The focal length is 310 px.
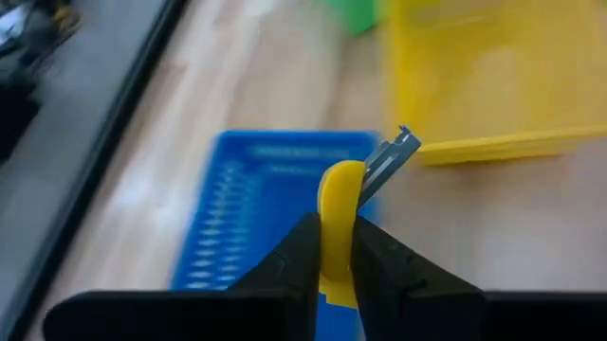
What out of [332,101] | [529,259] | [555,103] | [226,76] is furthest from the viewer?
[226,76]

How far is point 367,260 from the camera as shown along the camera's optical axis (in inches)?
3.15

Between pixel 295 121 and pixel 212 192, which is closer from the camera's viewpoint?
pixel 212 192

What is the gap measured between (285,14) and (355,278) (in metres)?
0.308

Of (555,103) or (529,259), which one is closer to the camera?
(529,259)

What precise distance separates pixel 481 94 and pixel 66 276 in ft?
1.325

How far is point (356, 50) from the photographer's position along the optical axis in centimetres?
27.6

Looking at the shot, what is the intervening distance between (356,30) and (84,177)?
1.020ft

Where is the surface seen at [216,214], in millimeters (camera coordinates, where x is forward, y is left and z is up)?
(218, 63, -30)

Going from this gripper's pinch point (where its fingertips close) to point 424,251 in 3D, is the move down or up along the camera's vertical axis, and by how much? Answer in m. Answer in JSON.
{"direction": "down", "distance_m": 0.032}

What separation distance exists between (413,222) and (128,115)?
0.323m

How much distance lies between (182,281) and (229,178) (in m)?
0.077

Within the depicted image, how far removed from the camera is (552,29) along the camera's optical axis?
0.728 feet

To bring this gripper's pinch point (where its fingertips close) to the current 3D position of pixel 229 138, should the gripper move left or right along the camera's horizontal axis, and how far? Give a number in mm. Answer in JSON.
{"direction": "left", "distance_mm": 62}

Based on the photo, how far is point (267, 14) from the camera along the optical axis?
333mm

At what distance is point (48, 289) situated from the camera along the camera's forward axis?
293mm

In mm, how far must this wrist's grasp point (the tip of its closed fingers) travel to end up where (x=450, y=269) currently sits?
122

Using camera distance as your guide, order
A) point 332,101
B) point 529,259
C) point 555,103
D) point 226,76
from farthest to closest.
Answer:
point 226,76
point 332,101
point 555,103
point 529,259

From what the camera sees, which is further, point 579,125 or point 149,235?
point 149,235

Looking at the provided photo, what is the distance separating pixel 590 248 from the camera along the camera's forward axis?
0.172m

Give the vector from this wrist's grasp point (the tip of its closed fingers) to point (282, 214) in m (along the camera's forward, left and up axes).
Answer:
(0.127, 0.029, -0.013)

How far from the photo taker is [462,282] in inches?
2.43

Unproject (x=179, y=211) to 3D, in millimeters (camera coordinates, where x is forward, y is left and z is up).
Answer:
(280, 116, -35)

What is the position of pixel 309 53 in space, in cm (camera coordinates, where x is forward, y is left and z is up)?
(29.3, -0.3, 11.4)

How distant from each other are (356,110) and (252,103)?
0.103 m

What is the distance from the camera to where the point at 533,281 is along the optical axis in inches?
6.90

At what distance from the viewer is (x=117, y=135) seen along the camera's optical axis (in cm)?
33.9
